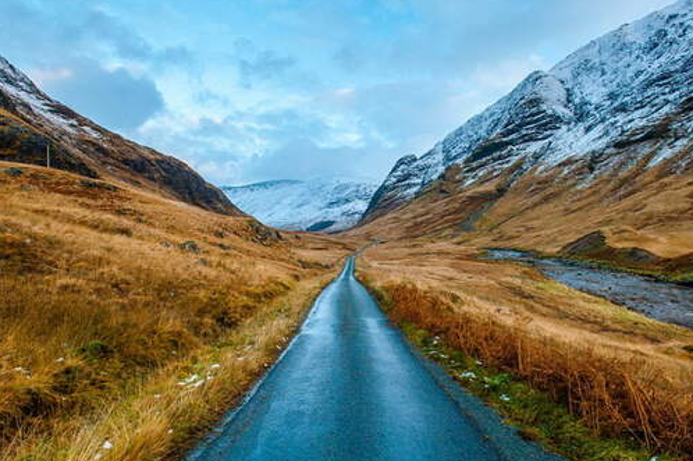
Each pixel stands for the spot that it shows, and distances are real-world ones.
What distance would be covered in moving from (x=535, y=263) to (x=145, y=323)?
71529 mm

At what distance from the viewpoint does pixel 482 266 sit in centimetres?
6072

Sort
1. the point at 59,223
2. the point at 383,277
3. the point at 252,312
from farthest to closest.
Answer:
the point at 383,277 → the point at 59,223 → the point at 252,312

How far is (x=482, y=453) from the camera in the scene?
4.99 m

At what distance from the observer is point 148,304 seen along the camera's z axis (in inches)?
452

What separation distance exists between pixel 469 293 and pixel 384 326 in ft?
67.5

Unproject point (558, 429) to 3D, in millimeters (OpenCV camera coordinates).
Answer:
(3503, 3310, 5725)

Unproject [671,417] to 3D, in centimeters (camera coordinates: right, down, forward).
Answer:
(501, 290, 538)

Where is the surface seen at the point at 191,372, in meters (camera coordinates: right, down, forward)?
(-3.55, 3.27, 7.82)

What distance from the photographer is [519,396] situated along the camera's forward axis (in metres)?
7.06

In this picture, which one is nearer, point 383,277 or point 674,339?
point 674,339

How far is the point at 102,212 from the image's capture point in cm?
3438

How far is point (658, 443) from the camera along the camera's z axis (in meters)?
5.07

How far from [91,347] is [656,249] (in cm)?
7097

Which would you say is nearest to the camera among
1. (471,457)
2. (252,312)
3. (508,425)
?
(471,457)

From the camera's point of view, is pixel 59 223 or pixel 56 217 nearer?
pixel 59 223

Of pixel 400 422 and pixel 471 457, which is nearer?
pixel 471 457

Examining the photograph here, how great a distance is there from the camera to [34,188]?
36931 millimetres

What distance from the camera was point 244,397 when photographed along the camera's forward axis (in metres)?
6.90

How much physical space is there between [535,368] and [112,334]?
9.84m

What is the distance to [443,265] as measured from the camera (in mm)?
64153

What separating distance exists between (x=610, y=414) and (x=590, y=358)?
1983 millimetres

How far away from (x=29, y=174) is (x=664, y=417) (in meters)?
57.5
